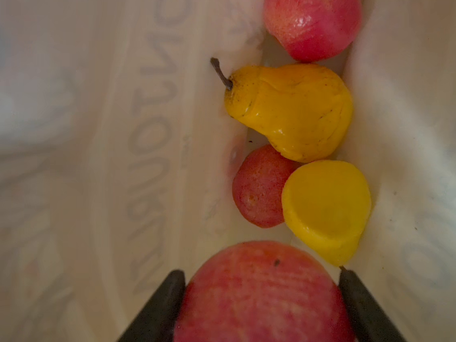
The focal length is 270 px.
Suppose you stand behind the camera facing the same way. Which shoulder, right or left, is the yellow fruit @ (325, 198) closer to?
Right.
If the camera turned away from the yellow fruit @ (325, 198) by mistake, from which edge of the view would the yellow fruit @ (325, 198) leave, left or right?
Right.
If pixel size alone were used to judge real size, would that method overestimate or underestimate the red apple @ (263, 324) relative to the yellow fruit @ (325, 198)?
Overestimate.
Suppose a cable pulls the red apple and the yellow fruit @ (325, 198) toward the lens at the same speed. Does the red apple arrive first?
Yes.
